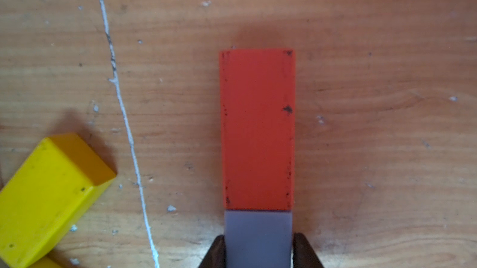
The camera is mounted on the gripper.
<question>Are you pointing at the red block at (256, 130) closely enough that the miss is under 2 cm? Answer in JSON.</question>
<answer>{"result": false}</answer>
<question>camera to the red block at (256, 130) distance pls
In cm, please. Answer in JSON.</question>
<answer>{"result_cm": 7.8}</answer>
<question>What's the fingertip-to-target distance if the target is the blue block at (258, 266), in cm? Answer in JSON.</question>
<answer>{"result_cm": 1.2}</answer>
